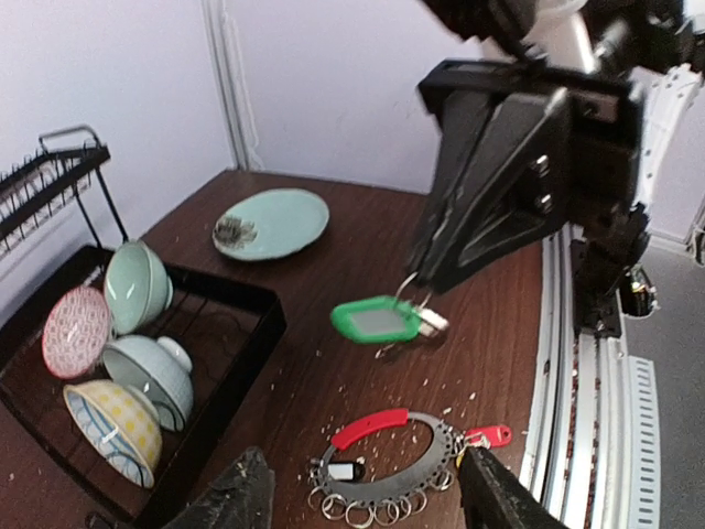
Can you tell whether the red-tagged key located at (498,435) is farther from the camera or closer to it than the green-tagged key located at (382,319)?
farther

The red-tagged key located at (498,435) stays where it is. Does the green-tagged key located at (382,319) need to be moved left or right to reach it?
right

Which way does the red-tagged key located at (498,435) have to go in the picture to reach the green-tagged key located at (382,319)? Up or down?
up

